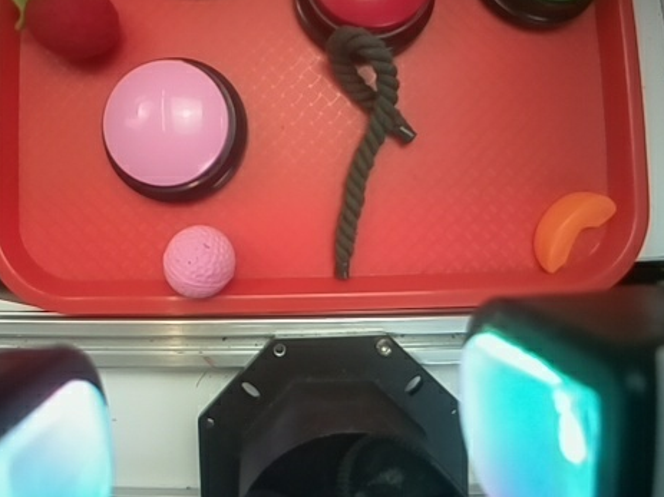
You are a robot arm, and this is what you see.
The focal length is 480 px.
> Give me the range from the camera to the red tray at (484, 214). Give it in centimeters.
It's 29.4 cm away.
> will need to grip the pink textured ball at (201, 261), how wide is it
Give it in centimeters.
My estimate is 4.2 cm.
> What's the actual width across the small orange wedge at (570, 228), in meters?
Just about 0.025 m.
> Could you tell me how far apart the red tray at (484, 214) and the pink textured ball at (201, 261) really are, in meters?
Somewhere around 0.175 m.
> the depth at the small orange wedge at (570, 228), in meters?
Its depth is about 0.281 m.
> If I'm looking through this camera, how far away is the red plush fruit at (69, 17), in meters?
Looks like 0.257 m.
